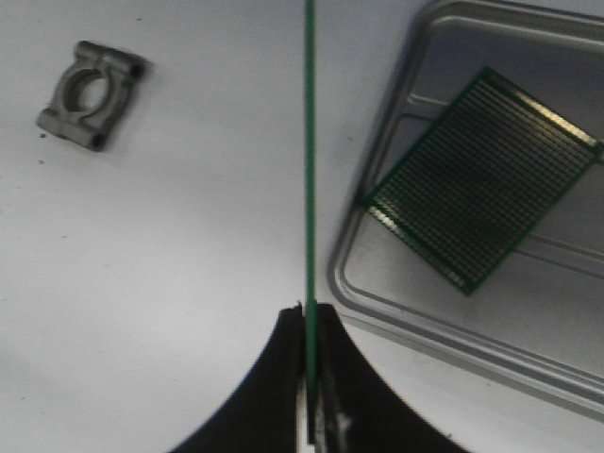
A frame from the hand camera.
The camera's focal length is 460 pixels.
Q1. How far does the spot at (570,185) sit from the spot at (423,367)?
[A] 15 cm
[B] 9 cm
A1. B

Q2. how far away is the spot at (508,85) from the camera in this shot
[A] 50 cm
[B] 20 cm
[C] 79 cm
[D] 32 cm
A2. B

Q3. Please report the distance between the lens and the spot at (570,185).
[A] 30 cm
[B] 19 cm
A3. B

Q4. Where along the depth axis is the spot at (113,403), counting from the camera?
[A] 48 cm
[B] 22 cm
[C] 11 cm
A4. B

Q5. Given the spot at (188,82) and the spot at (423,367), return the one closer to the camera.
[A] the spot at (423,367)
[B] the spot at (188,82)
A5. A

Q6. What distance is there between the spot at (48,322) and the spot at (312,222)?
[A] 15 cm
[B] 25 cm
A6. A

